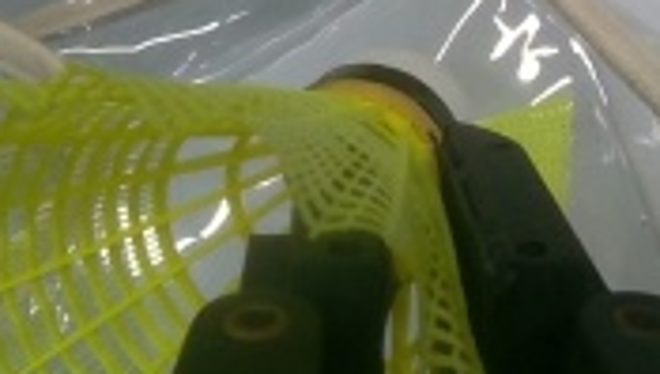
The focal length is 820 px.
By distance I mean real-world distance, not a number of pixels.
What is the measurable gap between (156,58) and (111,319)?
0.146m

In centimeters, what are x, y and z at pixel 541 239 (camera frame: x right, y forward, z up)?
(2.2, 8.5, -0.5)

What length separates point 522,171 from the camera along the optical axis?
104mm

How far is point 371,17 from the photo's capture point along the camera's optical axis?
0.306m

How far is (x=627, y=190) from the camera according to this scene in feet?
0.997

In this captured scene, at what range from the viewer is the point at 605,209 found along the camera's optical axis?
30.2 cm

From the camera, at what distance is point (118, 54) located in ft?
0.973

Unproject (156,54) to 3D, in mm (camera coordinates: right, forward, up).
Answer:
(-64, 298, 49)

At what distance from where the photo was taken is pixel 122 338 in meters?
0.174

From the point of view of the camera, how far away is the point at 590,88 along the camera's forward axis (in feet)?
1.007

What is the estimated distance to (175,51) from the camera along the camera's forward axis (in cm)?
29.8

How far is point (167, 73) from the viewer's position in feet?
0.975

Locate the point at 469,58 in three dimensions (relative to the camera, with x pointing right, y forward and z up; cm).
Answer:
(5.2, 30.6, 4.8)

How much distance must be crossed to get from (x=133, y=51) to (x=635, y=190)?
192 mm
